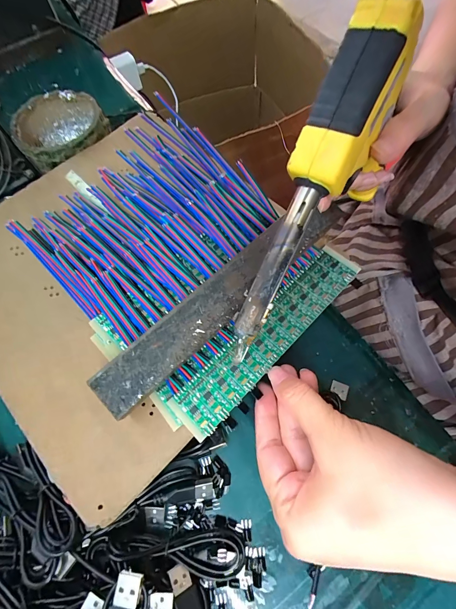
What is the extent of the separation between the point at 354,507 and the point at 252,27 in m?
1.22

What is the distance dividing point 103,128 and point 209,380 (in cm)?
26.4

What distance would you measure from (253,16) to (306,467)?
1167 millimetres

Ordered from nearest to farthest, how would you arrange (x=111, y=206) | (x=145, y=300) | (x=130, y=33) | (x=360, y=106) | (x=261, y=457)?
(x=360, y=106)
(x=261, y=457)
(x=145, y=300)
(x=111, y=206)
(x=130, y=33)

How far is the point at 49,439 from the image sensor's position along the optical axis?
184mm

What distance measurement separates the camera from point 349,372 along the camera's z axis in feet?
0.74

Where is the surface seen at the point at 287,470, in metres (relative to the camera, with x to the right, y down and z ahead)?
(0.031, 0.089, 0.155)

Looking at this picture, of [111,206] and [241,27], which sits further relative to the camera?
[241,27]

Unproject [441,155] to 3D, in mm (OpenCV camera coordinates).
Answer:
(136, -95, 185)

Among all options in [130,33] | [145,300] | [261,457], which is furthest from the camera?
[130,33]

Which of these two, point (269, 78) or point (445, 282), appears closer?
point (445, 282)

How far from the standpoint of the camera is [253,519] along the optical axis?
19.2cm

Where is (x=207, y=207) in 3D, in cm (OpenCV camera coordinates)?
(-1.7, -7.6, 22.8)

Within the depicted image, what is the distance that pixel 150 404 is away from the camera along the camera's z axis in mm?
192

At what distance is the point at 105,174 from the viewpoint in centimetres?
24.2

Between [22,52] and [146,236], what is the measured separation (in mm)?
346

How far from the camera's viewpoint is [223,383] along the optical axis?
0.622 ft

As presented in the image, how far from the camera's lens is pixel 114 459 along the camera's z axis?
0.594 feet

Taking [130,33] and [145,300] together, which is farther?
[130,33]

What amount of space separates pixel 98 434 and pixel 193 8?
2.753ft

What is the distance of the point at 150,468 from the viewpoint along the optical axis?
17.8cm

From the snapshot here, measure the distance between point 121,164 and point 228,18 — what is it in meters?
0.82

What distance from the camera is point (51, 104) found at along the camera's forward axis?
297 mm
